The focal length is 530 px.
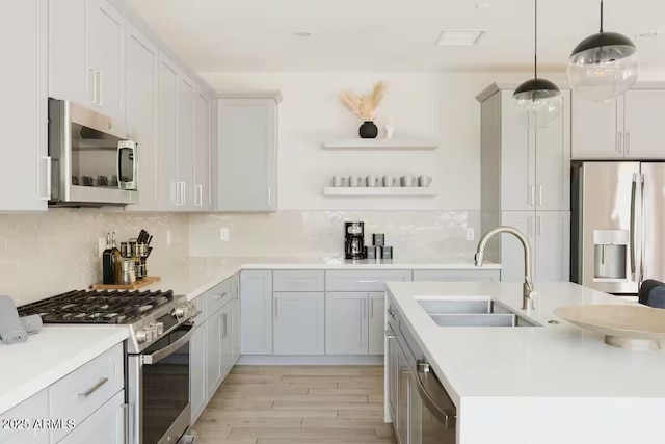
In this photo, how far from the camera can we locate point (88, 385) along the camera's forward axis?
1.72m

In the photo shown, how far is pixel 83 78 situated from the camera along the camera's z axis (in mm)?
2260

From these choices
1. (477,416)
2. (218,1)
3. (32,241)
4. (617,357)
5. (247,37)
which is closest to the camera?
(477,416)

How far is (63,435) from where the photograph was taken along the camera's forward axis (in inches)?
60.6

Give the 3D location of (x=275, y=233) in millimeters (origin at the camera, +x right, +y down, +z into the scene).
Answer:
(-545, 110, 5051)

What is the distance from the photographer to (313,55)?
14.6 ft

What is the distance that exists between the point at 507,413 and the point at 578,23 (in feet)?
10.8

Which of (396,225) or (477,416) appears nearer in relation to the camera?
(477,416)

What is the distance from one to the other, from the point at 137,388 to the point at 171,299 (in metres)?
0.63

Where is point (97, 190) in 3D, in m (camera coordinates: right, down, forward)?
(-1.02, -0.14, 2.28)

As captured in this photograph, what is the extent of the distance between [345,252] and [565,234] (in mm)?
1910

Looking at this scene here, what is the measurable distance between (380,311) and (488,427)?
3168mm

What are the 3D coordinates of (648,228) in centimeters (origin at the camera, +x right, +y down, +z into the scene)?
(255, 5, 423)

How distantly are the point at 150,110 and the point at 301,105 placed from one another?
2123 millimetres

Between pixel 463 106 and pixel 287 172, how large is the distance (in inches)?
70.4

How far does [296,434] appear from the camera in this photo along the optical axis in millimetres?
3117

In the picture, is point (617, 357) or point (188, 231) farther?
point (188, 231)

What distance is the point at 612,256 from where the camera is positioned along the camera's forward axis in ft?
14.1

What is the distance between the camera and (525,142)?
14.5 feet

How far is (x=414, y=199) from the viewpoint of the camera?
5016mm

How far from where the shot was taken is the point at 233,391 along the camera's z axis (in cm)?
387

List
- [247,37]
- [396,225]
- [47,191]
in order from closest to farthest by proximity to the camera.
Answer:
[47,191] → [247,37] → [396,225]

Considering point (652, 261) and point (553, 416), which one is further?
point (652, 261)
